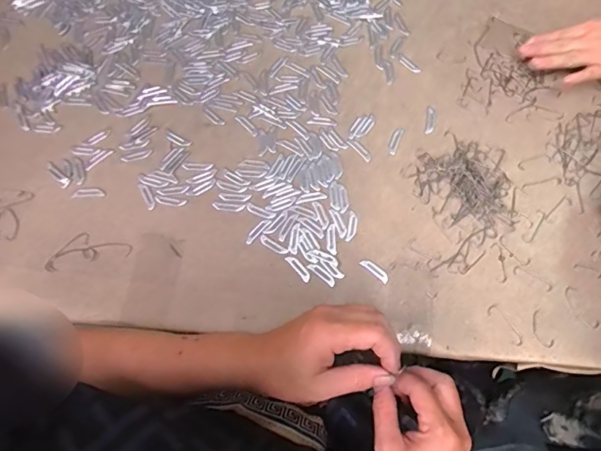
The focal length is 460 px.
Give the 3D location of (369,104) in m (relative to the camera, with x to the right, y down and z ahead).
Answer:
(0.085, -0.147, 0.547)

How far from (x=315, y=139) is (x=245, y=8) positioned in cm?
21.3

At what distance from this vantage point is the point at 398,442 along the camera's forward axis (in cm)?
34.4

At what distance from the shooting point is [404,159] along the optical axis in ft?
1.72

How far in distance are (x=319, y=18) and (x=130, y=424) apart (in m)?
0.51

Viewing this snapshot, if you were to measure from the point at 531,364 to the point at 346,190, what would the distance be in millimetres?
270

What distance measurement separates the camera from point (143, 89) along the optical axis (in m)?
0.57

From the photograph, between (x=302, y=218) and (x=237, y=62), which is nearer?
(x=302, y=218)

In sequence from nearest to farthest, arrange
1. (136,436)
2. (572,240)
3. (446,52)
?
1. (136,436)
2. (572,240)
3. (446,52)

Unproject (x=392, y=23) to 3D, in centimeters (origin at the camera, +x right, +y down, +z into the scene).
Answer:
(12.2, -26.7, 58.5)

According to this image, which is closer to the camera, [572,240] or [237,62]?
[572,240]

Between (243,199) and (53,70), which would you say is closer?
(243,199)

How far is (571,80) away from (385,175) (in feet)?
0.81

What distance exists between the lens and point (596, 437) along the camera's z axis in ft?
1.91

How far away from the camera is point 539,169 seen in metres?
0.51

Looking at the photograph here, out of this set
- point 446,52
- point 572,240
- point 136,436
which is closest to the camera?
point 136,436

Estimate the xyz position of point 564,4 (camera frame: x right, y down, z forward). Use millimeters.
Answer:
(353, -295, 572)

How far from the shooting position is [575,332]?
461 millimetres

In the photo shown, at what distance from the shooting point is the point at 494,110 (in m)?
0.54

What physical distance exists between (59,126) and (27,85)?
6.7cm

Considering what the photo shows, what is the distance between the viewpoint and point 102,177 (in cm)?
54.6

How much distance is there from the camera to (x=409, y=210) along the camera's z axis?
50.9 centimetres

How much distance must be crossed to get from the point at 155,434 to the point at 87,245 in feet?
0.93
